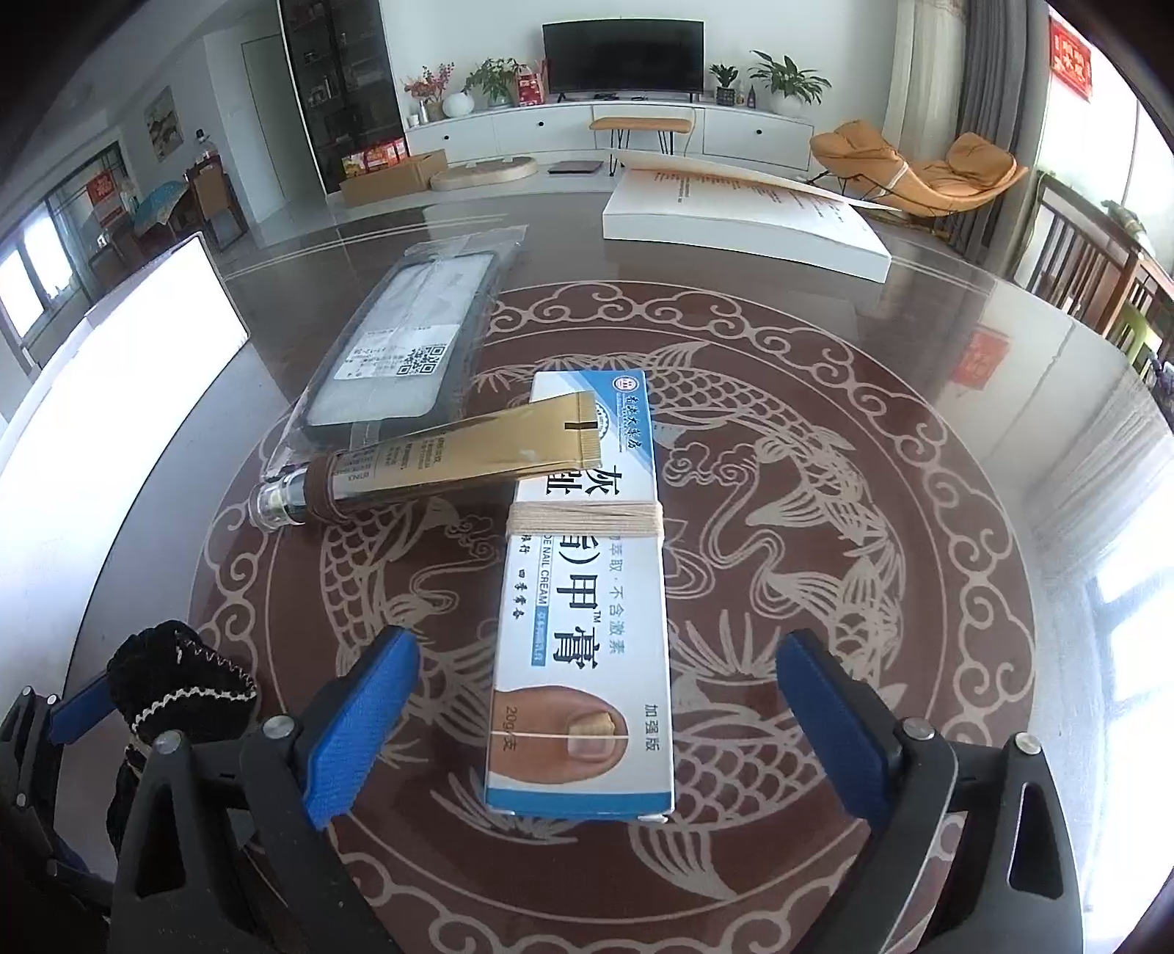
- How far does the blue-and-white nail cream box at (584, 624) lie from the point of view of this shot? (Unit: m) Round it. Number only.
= 0.11
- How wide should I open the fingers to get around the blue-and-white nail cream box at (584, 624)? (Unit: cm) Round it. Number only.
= 4
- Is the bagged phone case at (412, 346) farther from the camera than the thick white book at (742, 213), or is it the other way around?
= thick white book
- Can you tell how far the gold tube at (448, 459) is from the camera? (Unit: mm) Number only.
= 132
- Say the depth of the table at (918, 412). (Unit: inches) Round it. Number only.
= 7
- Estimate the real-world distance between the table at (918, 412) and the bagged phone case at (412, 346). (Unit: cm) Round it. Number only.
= 25
